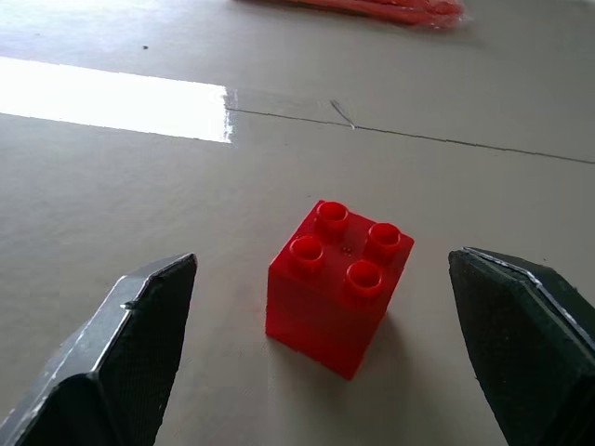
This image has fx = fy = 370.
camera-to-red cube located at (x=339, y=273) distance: 10.4 centimeters
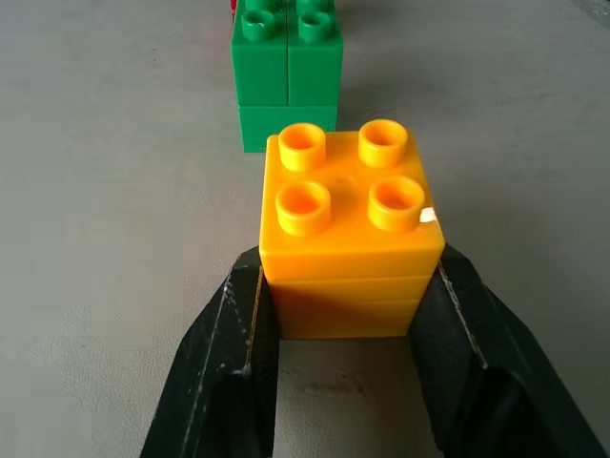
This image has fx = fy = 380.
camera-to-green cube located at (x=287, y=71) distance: 11.0 centimeters
